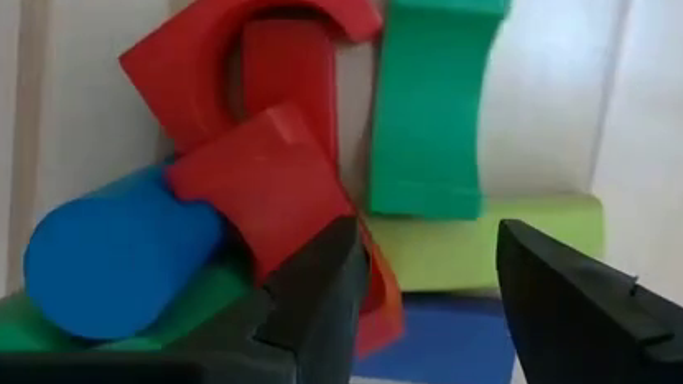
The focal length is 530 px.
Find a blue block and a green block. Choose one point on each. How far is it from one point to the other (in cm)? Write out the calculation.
Blue block: pixel (120, 244), depth ≈ 10.6 cm
Green block: pixel (446, 5), depth ≈ 12.7 cm
Offset in the image plane ≈ 8.6 cm
Depth offset = 12.7 - 10.6 = 2.1 cm
Straight-line distance = sqrt(offset in the image plane^2 + depth offset^2) = sqrt(8.6^2 + 2.1^2) = 8.9 cm
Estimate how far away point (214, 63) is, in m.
0.137
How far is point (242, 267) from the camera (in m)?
0.142
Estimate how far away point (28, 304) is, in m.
0.120
